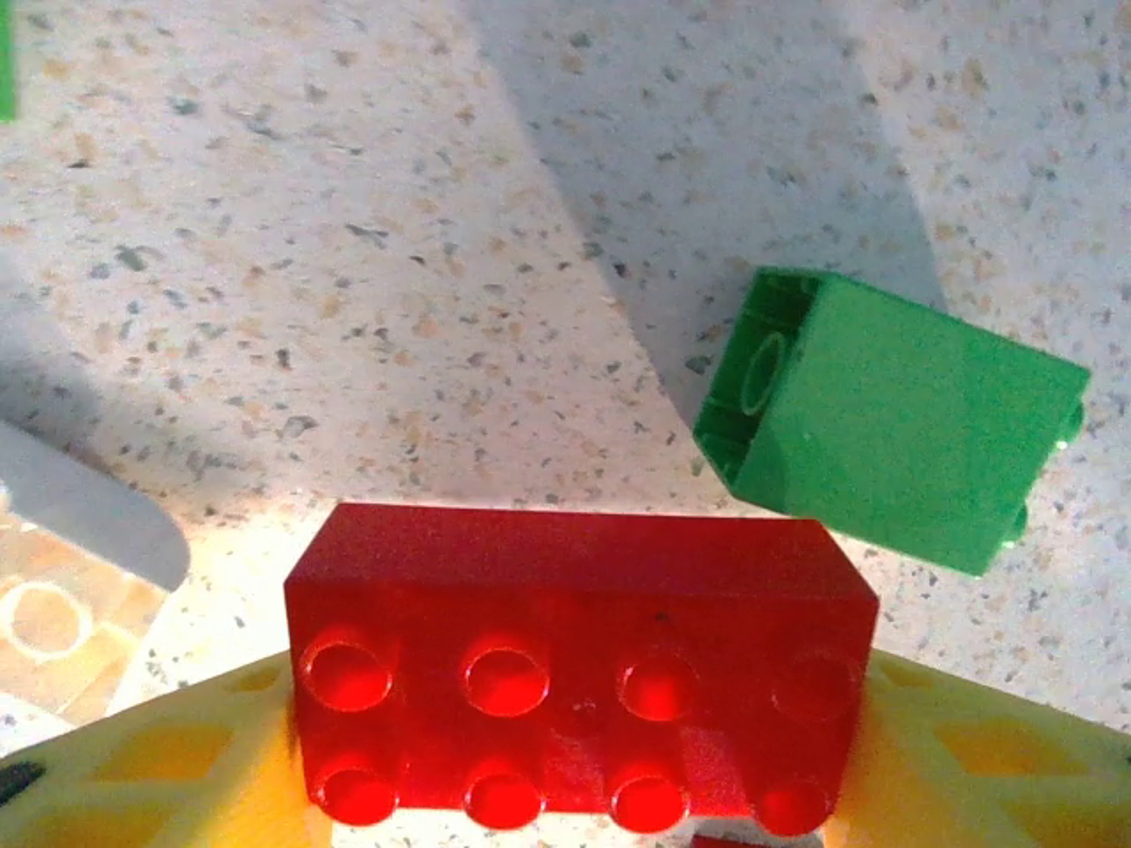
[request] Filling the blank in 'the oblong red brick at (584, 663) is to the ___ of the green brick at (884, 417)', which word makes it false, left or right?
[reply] Right
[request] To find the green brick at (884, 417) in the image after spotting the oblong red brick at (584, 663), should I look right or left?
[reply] Right
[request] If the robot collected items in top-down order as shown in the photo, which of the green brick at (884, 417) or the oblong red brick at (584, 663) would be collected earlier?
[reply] The green brick
